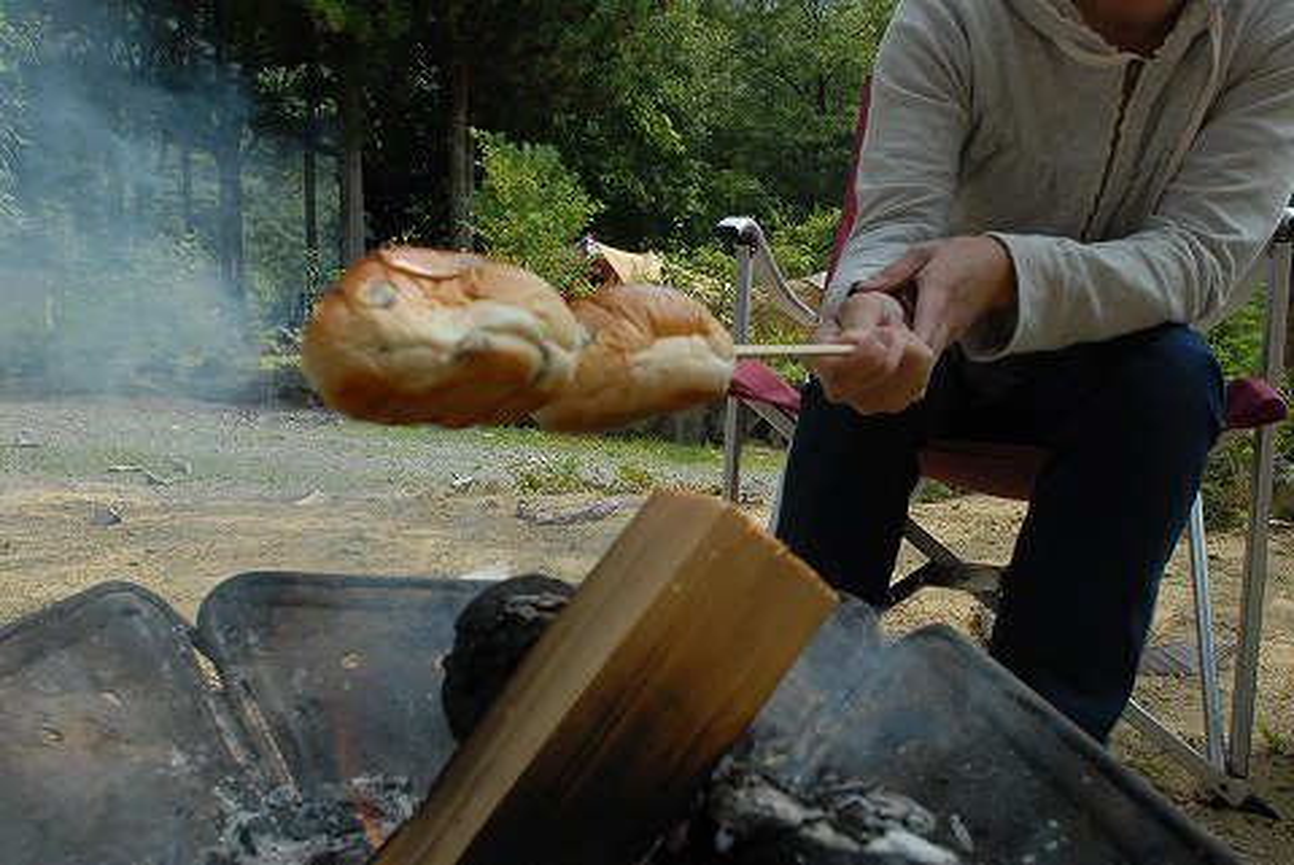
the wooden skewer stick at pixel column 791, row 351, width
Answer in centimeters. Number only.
0.6
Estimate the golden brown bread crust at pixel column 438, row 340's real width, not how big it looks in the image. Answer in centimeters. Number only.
8.9
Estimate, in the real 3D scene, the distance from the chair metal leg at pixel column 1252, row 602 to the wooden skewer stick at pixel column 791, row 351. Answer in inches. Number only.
37.6
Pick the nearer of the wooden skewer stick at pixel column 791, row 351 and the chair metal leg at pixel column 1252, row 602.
wooden skewer stick
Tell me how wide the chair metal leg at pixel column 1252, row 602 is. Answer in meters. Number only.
0.021
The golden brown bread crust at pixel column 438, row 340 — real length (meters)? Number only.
0.143
